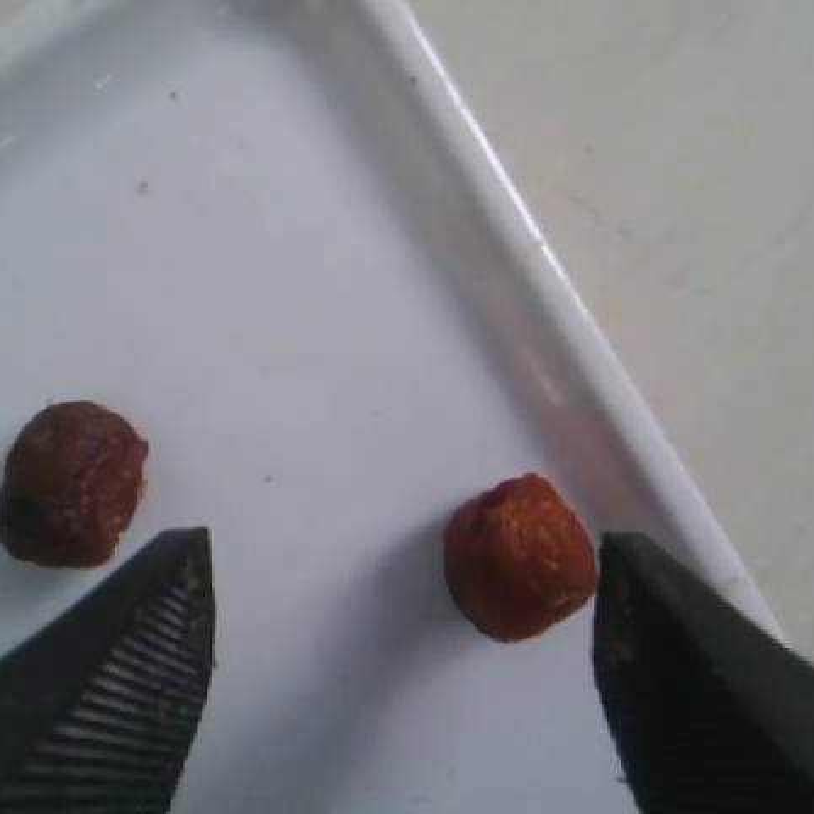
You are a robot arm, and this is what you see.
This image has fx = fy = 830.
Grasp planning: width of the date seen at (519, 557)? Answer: That'd be about 2.4 cm.
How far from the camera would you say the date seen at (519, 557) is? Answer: Approximately 12.9 cm.
